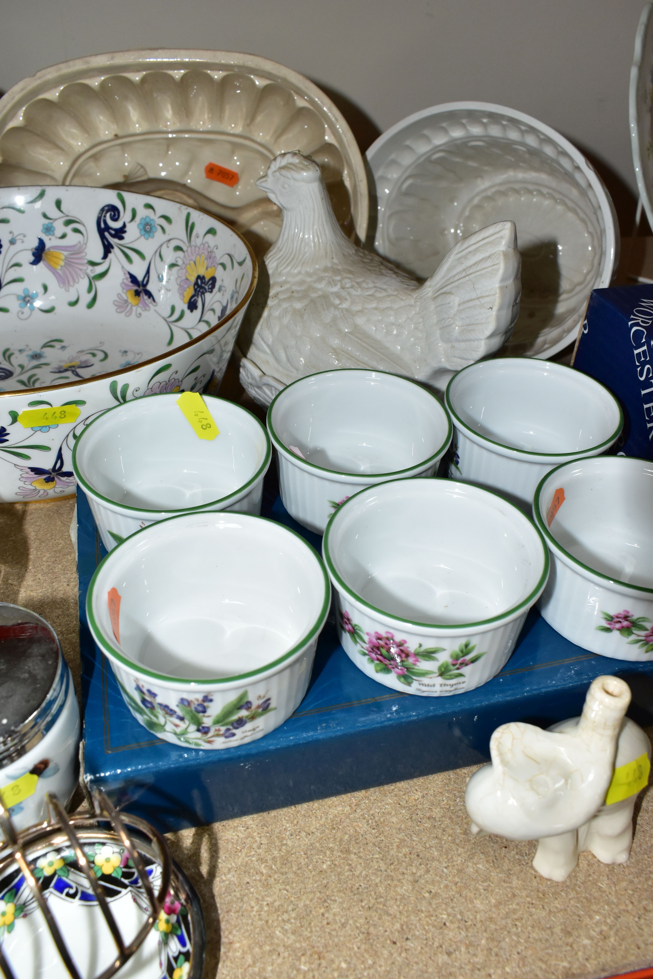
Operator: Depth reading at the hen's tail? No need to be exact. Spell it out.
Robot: forty-nine centimetres
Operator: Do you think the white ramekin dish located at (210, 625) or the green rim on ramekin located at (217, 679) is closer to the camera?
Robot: the green rim on ramekin
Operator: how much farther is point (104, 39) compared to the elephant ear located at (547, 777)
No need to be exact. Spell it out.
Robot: twenty-seven centimetres
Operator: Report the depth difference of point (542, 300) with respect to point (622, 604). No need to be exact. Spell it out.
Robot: twenty-two centimetres
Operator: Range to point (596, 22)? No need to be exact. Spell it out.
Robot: seventy centimetres
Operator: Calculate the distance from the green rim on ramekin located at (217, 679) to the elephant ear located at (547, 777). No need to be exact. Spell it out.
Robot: twelve centimetres
